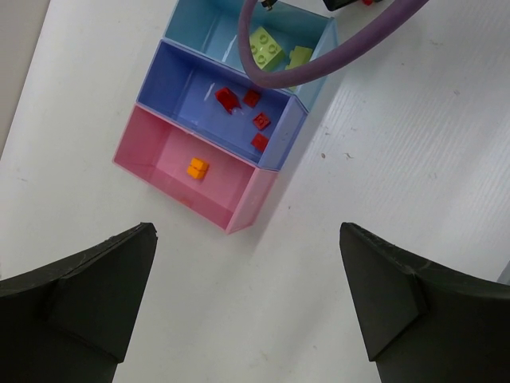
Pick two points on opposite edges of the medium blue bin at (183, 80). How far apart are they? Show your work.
Physical size: about 17.6 cm
Edge pixels: (148, 73), (294, 139)
Size in the image = sqrt((294 - 148)^2 + (139 - 73)^2) = 160 px
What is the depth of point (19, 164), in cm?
51.0
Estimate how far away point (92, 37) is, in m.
0.453
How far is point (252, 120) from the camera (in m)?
0.369
